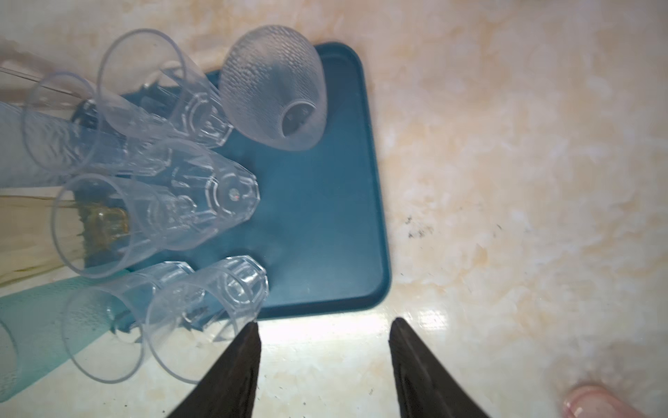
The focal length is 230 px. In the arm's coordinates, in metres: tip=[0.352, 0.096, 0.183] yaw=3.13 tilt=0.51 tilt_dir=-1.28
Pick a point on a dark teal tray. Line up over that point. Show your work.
Dark teal tray: pixel (311, 234)
Going straight down, the gripper lands at: (351, 253)
Error right in the picture ~ -0.046 m
Error up in the picture ~ 0.019 m
Picture right, in the arm's axes = (cos(yaw), sin(yaw)) = (cos(3.13), sin(3.13)) = (-1.000, 0.012)
Picture up, in the arm's axes = (-sin(yaw), cos(yaw)) = (-0.012, -1.000)
Move = error right * picture right + error up * picture up = -0.046 * (-1.000, 0.012) + 0.019 * (-0.012, -1.000) = (0.046, -0.020) m
Target = tip + move = (0.352, 0.096) + (0.046, -0.020) = (0.398, 0.076) m
Length of the move = sqrt(0.046**2 + (-0.020)**2) = 0.050 m
Already lined up (within 0.02 m)? 0.050 >= 0.02, so no
